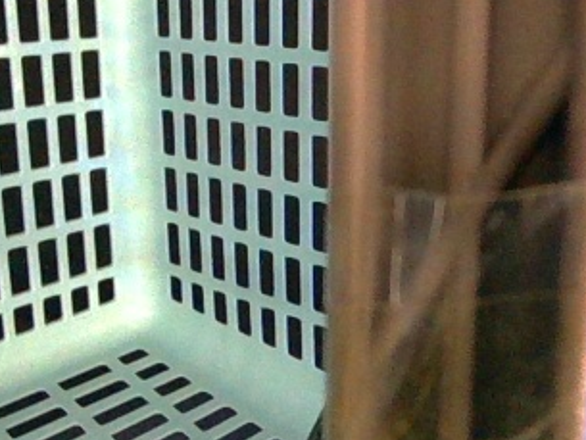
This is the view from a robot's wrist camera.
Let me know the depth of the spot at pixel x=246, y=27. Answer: 11.9 in.
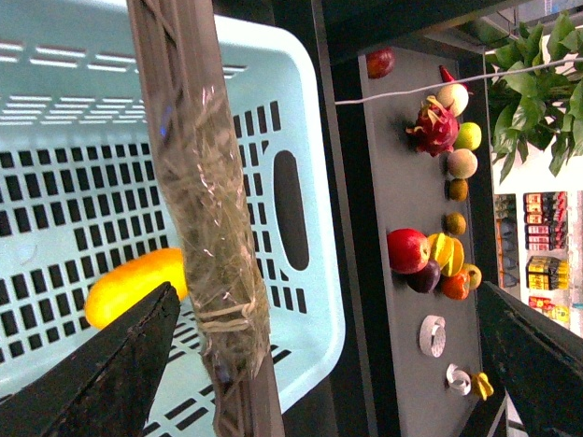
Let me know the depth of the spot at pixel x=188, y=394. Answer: 11.4 in.
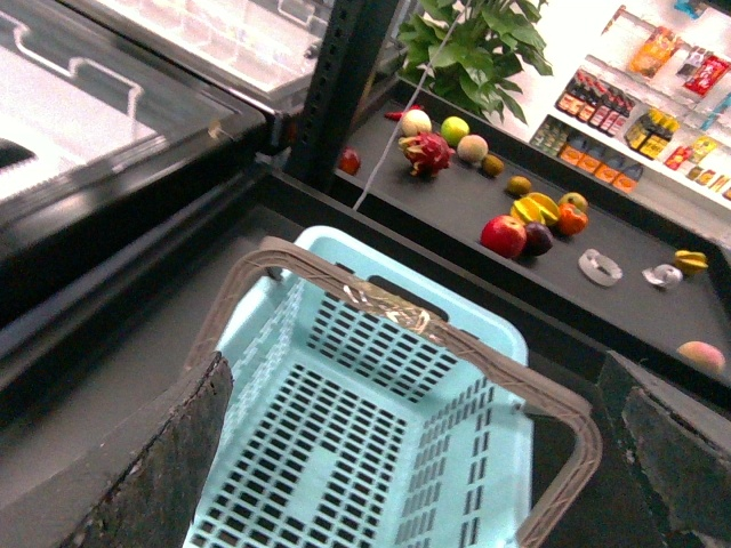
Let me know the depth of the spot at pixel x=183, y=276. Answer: 26.1 in.
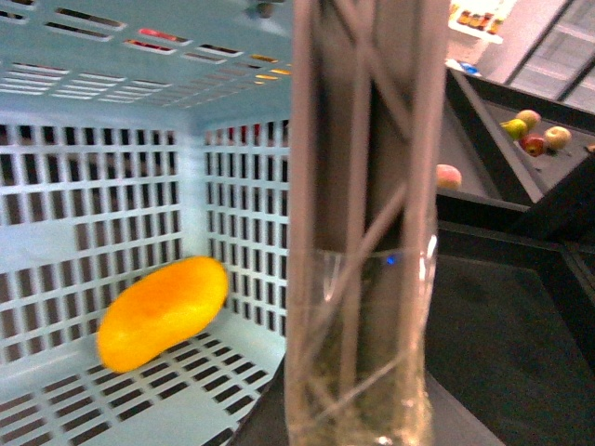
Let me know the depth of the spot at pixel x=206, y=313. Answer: 12.5 in.
